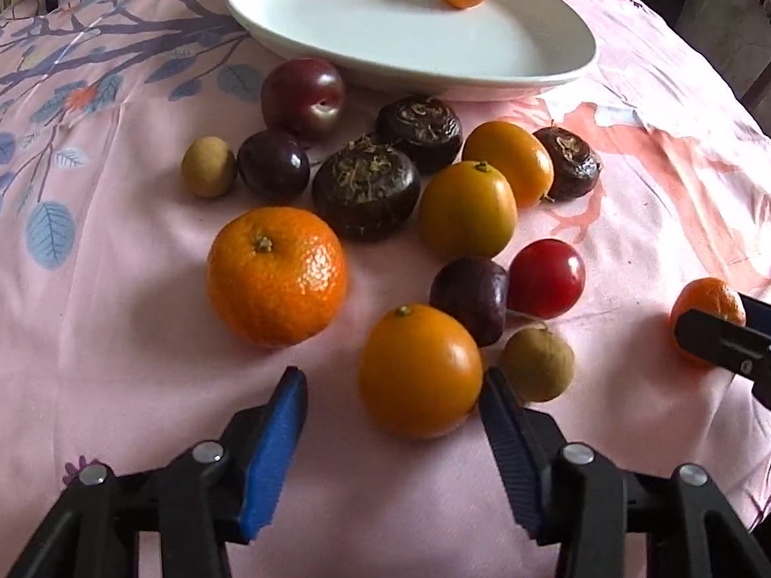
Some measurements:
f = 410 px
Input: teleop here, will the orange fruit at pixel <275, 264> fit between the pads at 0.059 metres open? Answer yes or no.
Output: Yes.
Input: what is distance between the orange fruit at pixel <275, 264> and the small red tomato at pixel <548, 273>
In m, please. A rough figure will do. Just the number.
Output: 0.09
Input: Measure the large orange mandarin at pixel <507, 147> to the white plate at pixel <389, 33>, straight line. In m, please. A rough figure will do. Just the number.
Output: 0.14
